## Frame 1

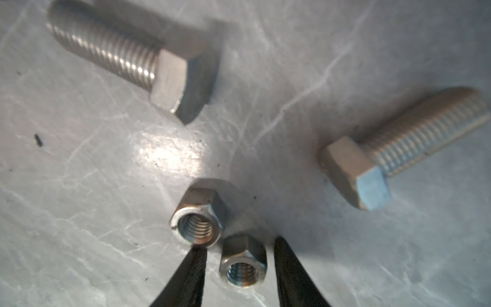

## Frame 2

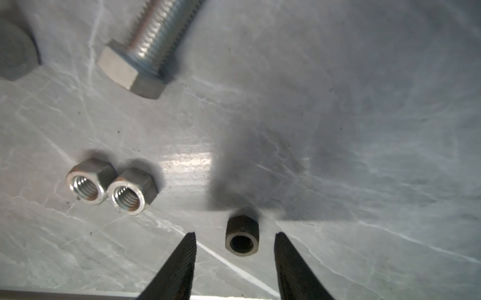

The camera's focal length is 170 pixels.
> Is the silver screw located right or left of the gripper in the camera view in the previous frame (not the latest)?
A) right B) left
A) right
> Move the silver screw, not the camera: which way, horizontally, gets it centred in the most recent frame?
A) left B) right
B) right
